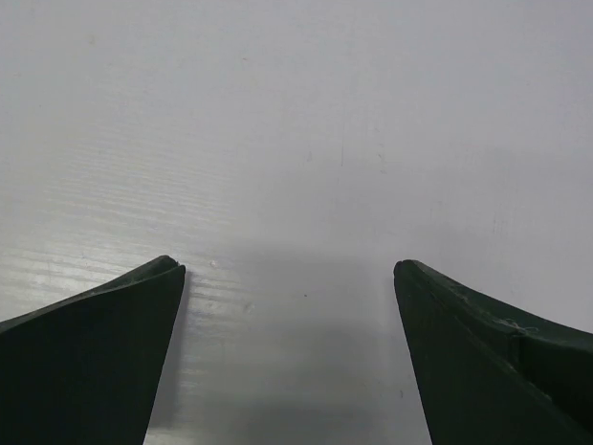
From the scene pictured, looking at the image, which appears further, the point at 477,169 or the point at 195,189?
the point at 477,169

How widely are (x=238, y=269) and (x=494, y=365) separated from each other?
0.363 feet

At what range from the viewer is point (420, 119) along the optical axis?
8.07 inches

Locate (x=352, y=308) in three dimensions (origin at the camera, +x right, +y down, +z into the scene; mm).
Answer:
(25, 39, 169)

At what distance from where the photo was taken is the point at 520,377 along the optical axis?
69 mm

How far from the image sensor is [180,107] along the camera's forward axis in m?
0.184

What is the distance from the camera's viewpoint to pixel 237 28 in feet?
0.667

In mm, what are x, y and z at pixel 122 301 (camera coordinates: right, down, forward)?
(-46, 21, 99)

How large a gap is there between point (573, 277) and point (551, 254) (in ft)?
0.051

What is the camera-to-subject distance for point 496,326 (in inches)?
3.17

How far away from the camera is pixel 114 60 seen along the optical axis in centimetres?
18.5

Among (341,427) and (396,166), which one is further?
(396,166)

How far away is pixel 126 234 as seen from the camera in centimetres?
16.2

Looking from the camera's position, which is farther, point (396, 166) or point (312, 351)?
point (396, 166)

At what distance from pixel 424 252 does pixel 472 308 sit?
0.092 metres

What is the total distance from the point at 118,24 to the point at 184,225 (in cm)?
11.5

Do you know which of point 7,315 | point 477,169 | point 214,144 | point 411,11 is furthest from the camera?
point 411,11

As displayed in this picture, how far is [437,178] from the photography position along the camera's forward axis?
19.6cm

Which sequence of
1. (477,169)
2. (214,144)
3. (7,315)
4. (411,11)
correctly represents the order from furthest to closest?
(411,11) → (477,169) → (214,144) → (7,315)

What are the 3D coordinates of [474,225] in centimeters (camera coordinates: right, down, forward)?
(9.1, 0.1, 19.1)

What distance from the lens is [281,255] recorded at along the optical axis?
17.0 cm

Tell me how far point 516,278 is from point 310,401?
118 millimetres
